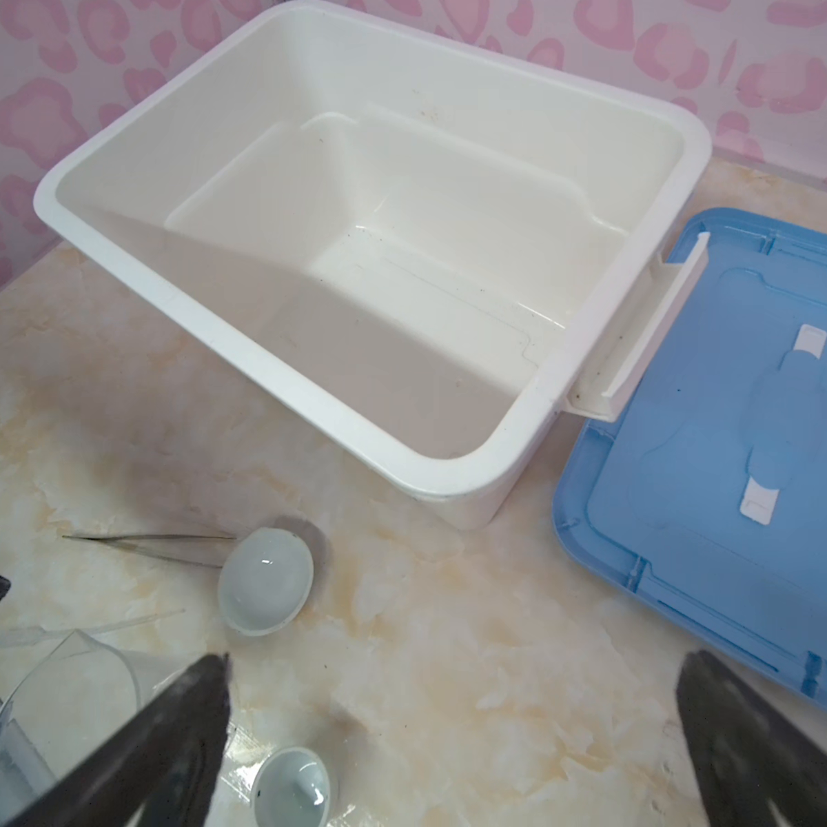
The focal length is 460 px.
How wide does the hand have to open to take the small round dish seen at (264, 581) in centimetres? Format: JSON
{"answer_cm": 6.1}

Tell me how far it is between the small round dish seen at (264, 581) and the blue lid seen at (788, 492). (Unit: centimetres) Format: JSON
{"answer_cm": 36.8}

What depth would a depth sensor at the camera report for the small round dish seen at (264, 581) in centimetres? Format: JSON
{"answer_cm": 32.9}

